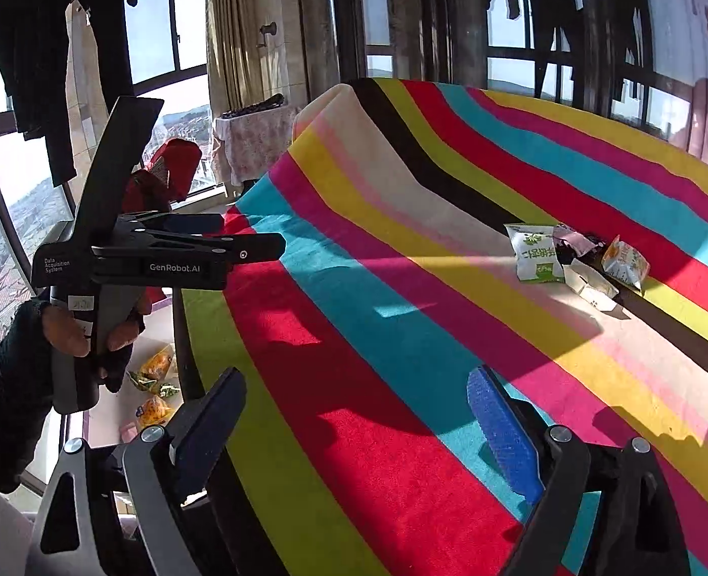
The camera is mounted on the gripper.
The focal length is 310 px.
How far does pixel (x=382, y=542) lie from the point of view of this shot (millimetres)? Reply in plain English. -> From the viewpoint of this photo, pixel (x=382, y=542) is 116 millimetres away.
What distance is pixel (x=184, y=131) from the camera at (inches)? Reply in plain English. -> Seen from the camera, pixel (x=184, y=131) lies at a depth of 84.0 inches.
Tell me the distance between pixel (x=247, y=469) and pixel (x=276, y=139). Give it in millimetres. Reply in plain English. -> As the crow flies, pixel (x=247, y=469) to pixel (x=276, y=139) is 1864 millimetres.
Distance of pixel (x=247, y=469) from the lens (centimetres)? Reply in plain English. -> The camera sees pixel (x=247, y=469) at a depth of 15.1 centimetres.
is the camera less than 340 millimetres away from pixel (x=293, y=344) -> Yep.
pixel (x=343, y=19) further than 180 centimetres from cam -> Nope.
